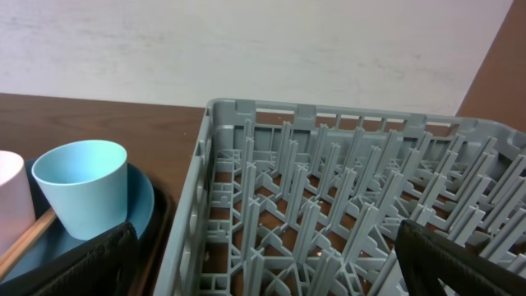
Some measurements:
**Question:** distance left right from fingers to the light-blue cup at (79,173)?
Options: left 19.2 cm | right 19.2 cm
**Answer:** left 19.2 cm

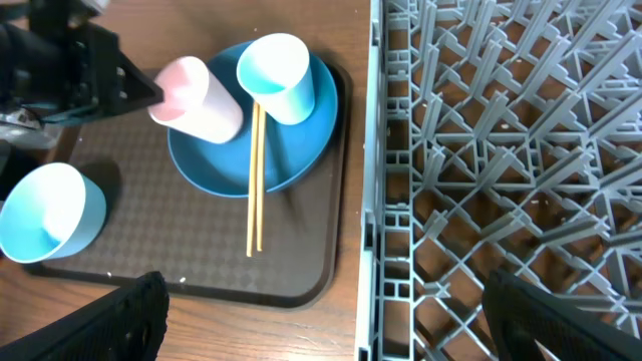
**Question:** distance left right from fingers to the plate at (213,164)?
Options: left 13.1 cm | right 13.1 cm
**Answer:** left 13.1 cm

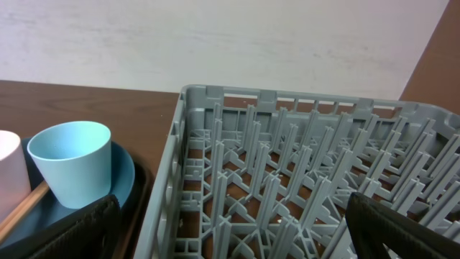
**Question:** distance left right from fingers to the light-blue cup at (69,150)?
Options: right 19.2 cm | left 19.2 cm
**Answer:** left 19.2 cm

